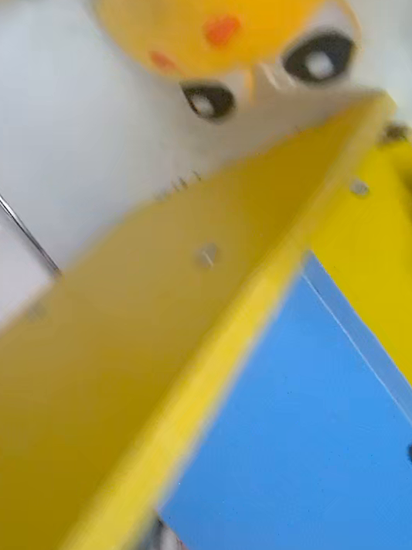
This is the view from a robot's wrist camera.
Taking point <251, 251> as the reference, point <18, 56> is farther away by 17.6 cm.
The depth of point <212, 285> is 18.3 cm.
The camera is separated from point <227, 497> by 31.0 cm.
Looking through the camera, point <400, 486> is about 23.5 cm away.
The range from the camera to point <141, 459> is 12.5 cm.
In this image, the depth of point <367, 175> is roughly 30.0 cm.
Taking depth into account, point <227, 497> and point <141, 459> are 20.2 cm apart.
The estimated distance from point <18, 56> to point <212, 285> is 28.2 cm.
